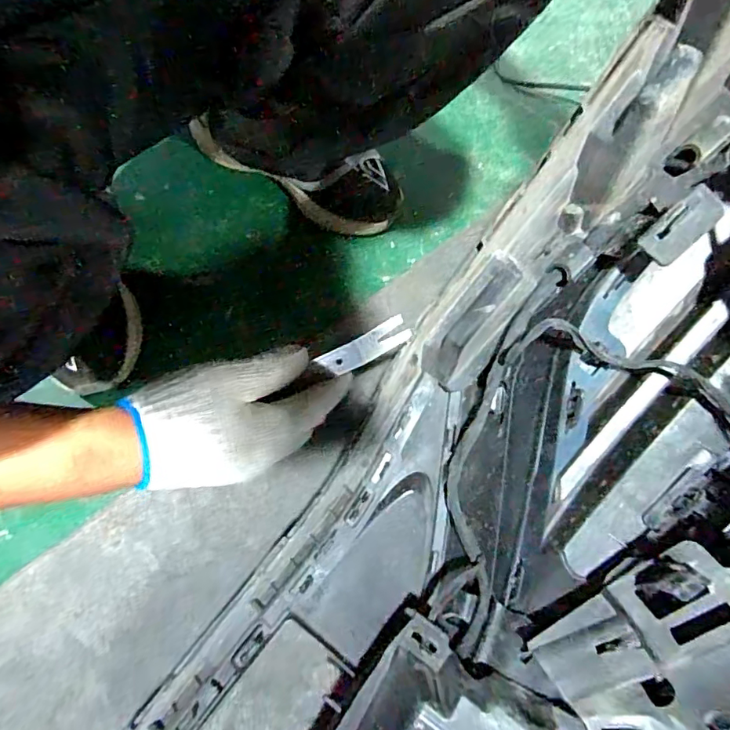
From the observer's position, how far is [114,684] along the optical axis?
0.45 meters

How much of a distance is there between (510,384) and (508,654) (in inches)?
7.94

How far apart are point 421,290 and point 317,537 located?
0.964ft

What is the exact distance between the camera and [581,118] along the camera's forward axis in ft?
1.00

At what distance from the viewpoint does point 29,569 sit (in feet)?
1.57

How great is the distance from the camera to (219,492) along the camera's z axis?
0.50 meters

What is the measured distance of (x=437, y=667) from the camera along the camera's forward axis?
38.0 centimetres

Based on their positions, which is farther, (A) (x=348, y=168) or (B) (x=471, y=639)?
(A) (x=348, y=168)

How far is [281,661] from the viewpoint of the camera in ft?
1.52

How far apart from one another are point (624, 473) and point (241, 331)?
411mm

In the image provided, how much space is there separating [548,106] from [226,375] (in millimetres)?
618

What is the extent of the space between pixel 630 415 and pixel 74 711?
0.52 metres

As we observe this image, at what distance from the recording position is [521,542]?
0.40 meters

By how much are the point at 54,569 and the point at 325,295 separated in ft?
1.24

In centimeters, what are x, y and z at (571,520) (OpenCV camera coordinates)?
(15.7, 11.7, 39.0)

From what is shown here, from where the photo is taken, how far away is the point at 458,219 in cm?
61.5

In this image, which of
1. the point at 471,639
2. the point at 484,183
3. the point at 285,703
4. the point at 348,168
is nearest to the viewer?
the point at 471,639

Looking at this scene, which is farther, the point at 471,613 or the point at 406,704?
the point at 471,613

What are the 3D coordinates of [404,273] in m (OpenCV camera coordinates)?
(0.048, -0.110, 0.588)

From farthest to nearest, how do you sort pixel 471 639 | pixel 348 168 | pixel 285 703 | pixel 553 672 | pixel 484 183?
1. pixel 484 183
2. pixel 348 168
3. pixel 285 703
4. pixel 471 639
5. pixel 553 672

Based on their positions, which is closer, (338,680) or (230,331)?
(338,680)

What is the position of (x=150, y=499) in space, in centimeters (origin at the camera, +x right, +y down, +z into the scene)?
(-20.8, 12.8, 49.7)

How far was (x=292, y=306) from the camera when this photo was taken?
1.934 feet
